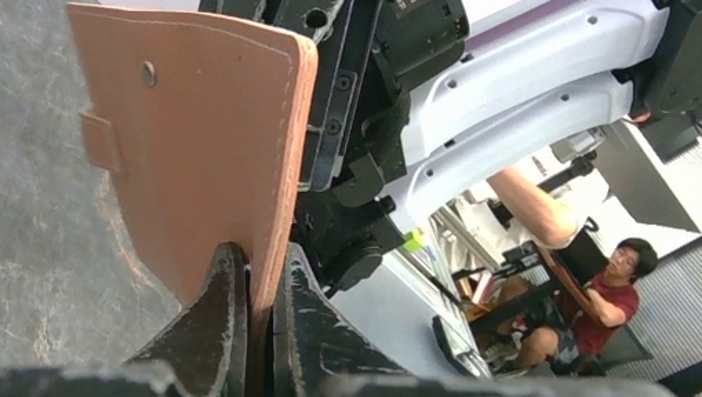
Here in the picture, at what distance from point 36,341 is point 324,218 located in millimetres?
227

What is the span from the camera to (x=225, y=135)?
12.4 centimetres

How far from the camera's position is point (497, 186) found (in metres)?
1.454

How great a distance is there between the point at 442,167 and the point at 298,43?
14.57 inches

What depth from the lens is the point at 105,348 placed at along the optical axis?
0.348m

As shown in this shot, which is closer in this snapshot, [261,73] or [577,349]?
[261,73]

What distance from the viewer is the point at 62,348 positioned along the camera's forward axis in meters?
0.320

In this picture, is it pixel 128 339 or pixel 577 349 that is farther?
pixel 577 349

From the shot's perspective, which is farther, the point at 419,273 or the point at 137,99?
the point at 419,273

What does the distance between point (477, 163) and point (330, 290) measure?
15.6cm

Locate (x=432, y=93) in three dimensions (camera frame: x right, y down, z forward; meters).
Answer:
(0.048, -0.065, 0.372)

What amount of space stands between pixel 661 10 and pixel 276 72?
0.349 meters

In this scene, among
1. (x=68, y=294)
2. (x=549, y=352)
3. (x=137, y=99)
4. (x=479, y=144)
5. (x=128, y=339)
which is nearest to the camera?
(x=137, y=99)

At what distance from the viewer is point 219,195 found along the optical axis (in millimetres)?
132

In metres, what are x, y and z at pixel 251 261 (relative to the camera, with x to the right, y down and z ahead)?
(-0.021, 0.013, 0.124)

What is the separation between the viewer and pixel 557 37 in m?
0.382

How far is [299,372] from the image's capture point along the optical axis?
73mm

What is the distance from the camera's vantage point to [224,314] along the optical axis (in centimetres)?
9.5

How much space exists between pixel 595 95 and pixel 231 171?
0.378 meters

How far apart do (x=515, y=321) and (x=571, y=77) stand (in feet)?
11.495

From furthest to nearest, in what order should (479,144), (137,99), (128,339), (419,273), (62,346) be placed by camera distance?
(419,273) > (479,144) > (128,339) > (62,346) > (137,99)

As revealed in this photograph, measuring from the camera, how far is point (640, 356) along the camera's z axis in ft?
12.926

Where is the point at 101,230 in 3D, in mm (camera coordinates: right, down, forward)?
(-177, 23, 405)
